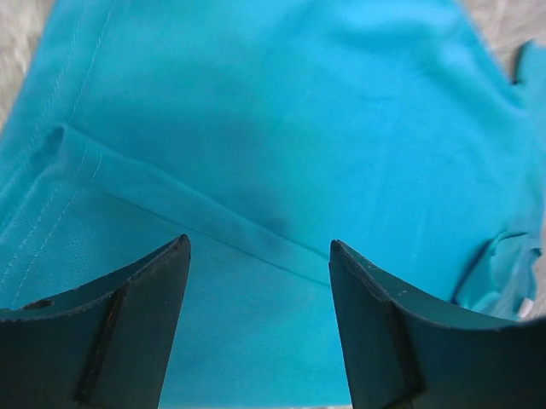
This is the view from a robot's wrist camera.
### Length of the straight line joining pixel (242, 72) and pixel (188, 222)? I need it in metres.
0.085 m

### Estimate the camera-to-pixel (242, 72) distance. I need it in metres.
0.178 m

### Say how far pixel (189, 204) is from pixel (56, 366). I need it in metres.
0.117 m

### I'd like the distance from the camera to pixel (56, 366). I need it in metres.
0.061 m

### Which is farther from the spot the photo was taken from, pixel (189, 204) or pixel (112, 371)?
pixel (189, 204)

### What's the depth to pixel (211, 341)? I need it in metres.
0.192 m

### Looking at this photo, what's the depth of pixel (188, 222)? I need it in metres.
0.175 m

